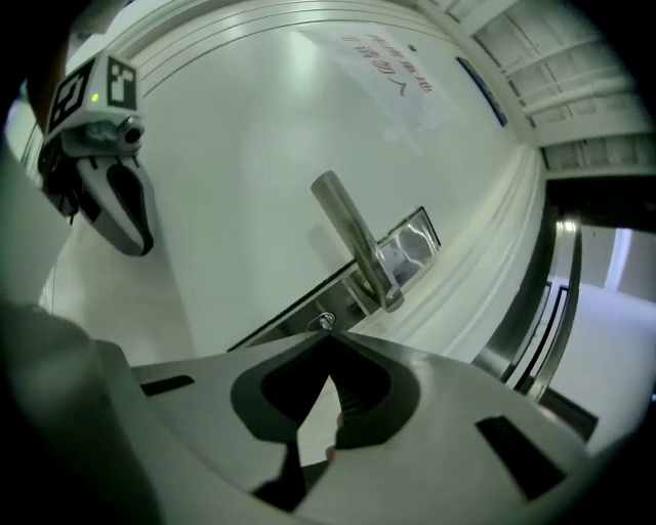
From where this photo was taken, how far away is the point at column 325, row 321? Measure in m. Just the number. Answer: 0.174
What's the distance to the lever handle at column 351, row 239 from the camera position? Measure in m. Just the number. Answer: 0.110
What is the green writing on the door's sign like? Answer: The writing is red, not green
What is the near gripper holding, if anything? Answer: Nothing clearly visible
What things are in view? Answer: White door, metal handle and plate, paper sign, another gripper with square markers
